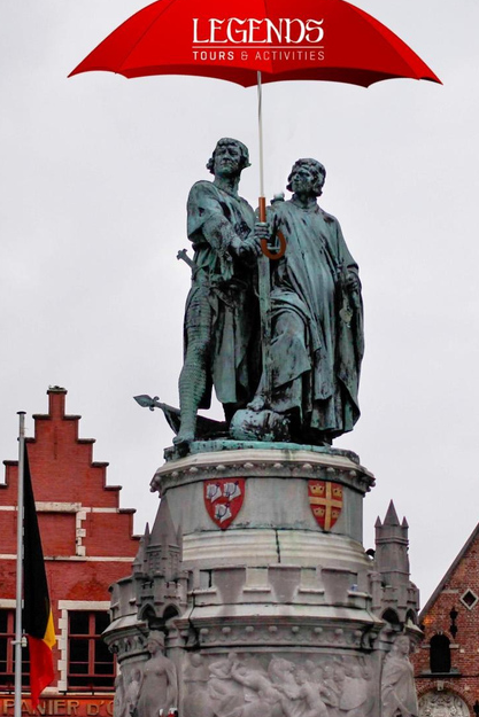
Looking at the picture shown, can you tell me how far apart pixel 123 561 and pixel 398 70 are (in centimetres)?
2723

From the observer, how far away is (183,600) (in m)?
24.9

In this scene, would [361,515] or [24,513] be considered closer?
[361,515]

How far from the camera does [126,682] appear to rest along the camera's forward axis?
25957mm

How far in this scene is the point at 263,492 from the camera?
25533 millimetres

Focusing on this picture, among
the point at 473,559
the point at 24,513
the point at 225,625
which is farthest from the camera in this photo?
the point at 473,559

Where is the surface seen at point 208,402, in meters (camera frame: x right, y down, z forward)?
(-0.40, 0.56, 27.12)

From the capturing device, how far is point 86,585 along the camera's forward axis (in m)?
52.9

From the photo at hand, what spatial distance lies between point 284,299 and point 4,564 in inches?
1079

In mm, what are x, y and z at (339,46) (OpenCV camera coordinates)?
(1330, -4158, 27953)

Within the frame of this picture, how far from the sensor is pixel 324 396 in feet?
87.1

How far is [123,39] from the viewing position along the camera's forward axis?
27668 mm

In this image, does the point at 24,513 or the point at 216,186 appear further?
the point at 24,513

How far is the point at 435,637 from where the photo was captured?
56199 mm

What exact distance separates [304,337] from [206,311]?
132 cm

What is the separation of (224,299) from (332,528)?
11.0 ft

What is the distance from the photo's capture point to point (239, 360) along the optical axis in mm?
26829

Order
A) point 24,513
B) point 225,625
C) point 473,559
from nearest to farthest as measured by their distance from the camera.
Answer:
1. point 225,625
2. point 24,513
3. point 473,559

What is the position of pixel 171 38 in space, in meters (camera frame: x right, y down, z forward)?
(-0.89, -4.20, 27.51)

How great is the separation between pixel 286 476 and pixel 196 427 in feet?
6.05

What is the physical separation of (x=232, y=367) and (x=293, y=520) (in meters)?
2.36

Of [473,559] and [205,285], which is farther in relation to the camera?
[473,559]

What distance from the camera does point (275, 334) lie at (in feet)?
86.9
